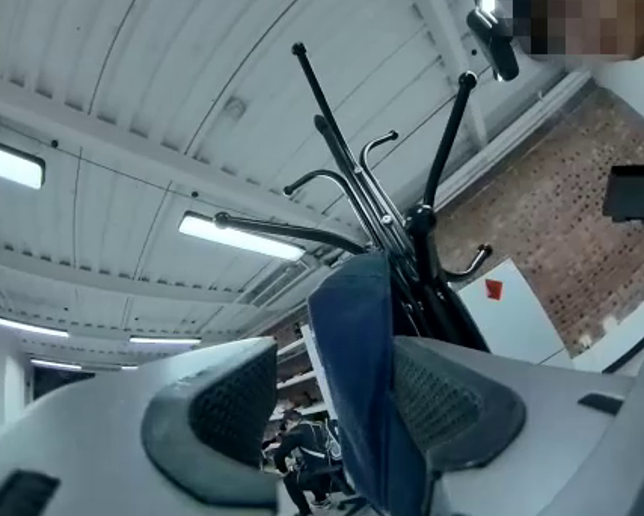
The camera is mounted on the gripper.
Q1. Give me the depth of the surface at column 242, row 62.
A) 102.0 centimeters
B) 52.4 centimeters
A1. A

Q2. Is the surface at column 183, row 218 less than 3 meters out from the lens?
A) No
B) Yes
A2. B

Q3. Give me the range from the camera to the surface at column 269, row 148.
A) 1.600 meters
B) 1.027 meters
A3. A

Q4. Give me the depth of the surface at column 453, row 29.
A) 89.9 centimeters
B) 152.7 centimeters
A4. A

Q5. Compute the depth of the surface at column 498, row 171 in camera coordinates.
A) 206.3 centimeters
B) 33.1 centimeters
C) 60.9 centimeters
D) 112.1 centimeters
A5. A

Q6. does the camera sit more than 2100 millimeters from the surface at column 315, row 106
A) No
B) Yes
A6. A

